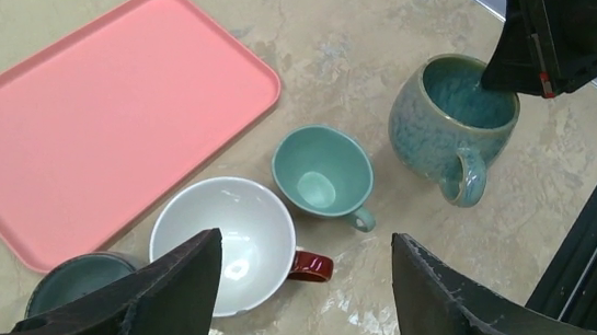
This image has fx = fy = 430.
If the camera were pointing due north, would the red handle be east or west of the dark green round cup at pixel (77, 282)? East
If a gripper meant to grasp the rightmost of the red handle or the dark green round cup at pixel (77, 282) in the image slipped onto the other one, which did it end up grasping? The dark green round cup
